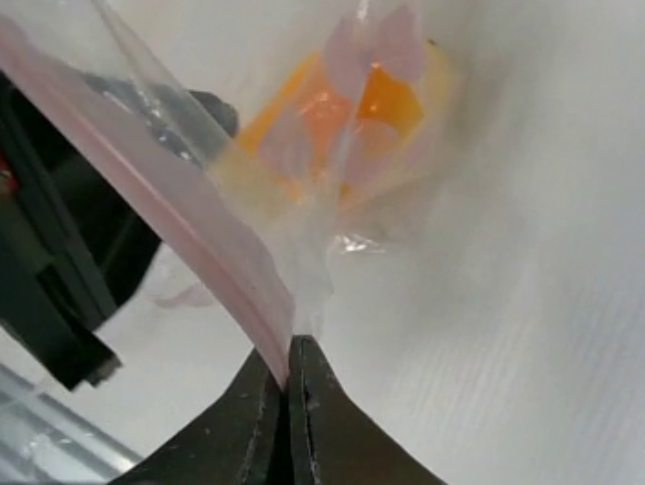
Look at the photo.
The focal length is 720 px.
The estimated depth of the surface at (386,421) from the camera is 36.1 centimetres.
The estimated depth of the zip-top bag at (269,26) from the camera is 39.0 centimetres.
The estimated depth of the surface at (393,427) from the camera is 36.0 centimetres.
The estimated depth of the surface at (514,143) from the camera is 33.9 centimetres.
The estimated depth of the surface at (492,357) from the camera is 34.1 centimetres.
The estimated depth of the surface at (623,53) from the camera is 32.1 centimetres.
